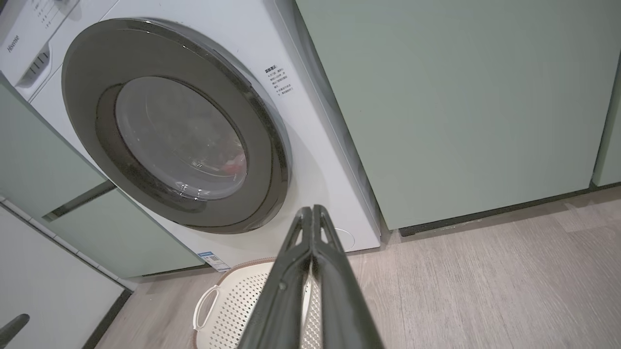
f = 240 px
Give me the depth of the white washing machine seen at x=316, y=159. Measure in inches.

19 inches

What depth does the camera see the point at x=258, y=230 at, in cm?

66 centimetres

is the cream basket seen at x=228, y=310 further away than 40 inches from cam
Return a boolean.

false

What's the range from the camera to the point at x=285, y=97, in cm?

41 centimetres

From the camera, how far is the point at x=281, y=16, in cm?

34 centimetres

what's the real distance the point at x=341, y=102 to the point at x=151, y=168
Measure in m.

0.49 metres

